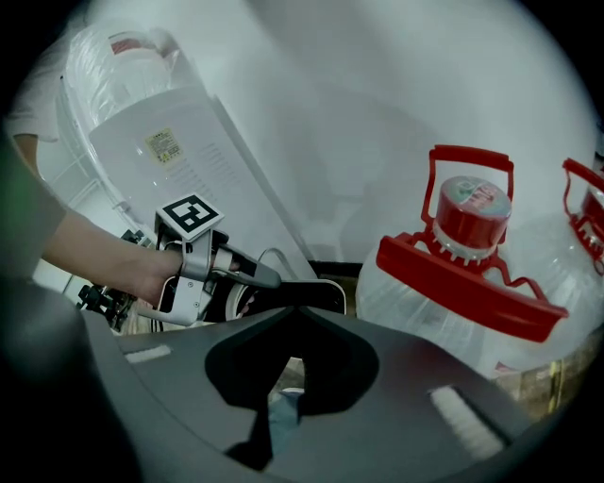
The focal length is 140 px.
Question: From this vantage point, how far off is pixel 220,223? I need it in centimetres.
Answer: 30.3

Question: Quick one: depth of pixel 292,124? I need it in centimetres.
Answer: 25.3

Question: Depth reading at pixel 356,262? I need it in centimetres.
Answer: 51.5

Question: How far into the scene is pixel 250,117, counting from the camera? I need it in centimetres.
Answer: 26.2

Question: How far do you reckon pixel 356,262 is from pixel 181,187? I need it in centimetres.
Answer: 56.2

